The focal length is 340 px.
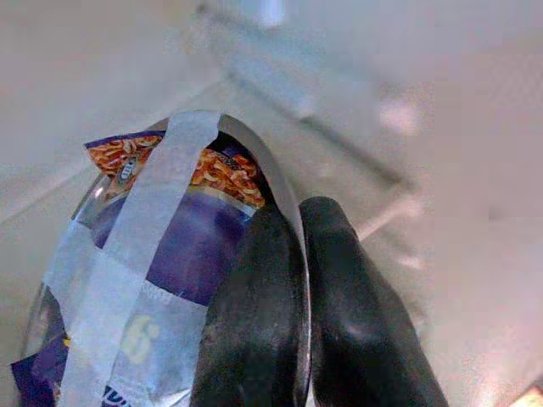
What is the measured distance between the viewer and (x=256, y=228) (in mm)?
79

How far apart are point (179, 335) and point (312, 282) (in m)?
0.049

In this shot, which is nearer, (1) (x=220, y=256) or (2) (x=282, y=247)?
(2) (x=282, y=247)

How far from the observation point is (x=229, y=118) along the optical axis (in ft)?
0.407

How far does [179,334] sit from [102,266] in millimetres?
42

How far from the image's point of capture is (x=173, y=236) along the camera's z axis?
0.347ft

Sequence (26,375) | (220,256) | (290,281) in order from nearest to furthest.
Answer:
1. (290,281)
2. (220,256)
3. (26,375)

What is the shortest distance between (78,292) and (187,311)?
0.057 metres

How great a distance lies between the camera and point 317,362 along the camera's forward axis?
0.063m

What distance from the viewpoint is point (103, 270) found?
0.117 metres

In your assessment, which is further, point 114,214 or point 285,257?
point 114,214

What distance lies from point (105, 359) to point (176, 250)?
0.041 m

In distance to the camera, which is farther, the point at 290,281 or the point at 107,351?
the point at 107,351

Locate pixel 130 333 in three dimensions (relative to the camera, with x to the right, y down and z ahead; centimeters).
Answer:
(-4.2, 4.0, 10.1)

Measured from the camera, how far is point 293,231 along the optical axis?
7.8cm

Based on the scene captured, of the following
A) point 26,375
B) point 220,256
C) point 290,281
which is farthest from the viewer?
point 26,375

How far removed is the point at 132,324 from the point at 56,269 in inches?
3.91

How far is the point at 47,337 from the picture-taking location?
0.467 feet

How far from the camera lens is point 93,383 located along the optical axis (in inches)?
4.18

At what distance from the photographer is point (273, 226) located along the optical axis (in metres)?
0.076

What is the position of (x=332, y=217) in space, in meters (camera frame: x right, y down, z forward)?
(0.014, 0.004, 0.078)

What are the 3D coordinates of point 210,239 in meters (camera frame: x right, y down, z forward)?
(-0.018, 0.012, 0.103)

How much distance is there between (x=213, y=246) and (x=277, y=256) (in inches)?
1.62
